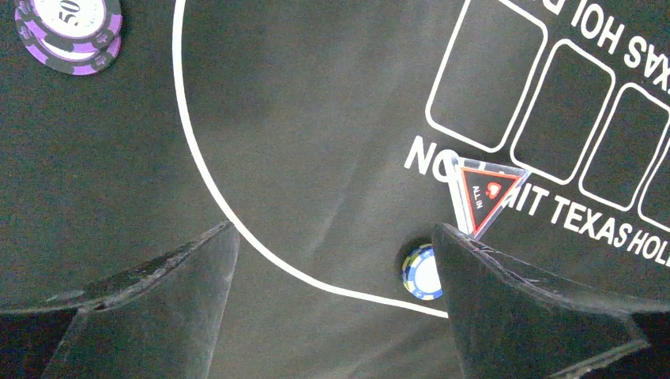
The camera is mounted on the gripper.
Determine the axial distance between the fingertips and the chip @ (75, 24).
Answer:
Around 7.5 cm
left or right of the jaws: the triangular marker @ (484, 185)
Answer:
Right
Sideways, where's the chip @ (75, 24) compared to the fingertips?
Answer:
Left 11.6 cm
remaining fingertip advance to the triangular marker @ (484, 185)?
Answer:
Around 7.1 cm
